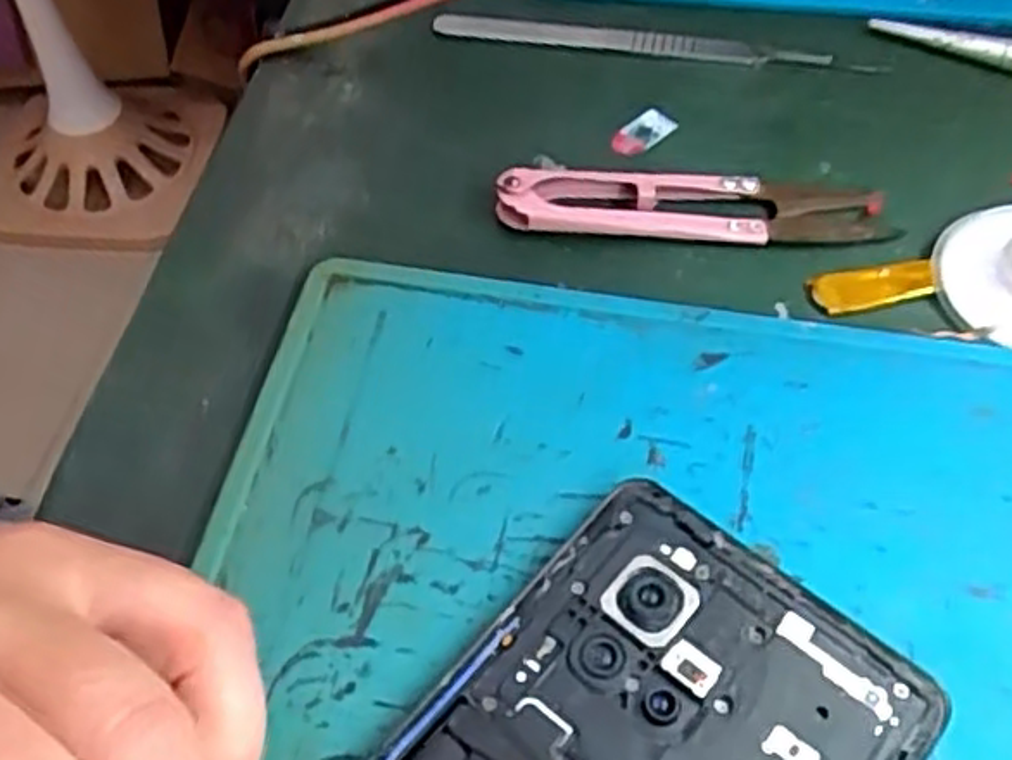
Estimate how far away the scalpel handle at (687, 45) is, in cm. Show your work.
Endpoints: (430, 24), (888, 69)
Actual span ≈ 13.9 cm
Apparent span = √((888 − 430)² + (69 − 24)²) = 460 px
Focal length ≈ 1000 px
Distance from the camera = focal length × actual span ÷ apparent span = 1000 × 13.9 ÷ 460 = 30.2 cm
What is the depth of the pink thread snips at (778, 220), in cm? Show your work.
Endpoints: (496, 196), (882, 220)
Actual span ≈ 10.0 cm
Apparent span = √((882 − 496)² + (220 − 196)²) = 387 px
Distance from the camera = focal length × actual span ÷ apparent span = 1000 × 10.0 ÷ 387 = 25.8 cm
